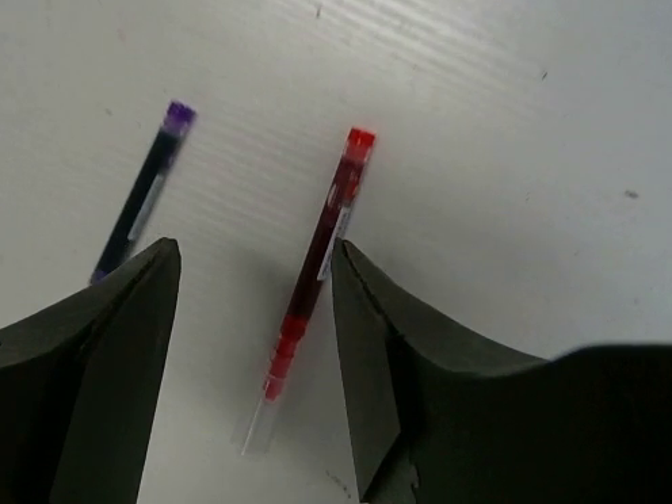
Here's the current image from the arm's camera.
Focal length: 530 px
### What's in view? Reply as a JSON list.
["red pen", "purple pen", "dark gripper fingers", "pale surface"]

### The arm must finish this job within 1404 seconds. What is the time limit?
The time limit is 1404 seconds.

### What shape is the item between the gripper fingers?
It is long, thin and straight, like a stick.

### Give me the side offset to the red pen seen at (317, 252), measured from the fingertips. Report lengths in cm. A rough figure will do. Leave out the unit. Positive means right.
2

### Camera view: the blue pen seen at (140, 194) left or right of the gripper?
left

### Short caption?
Gripper above two pens

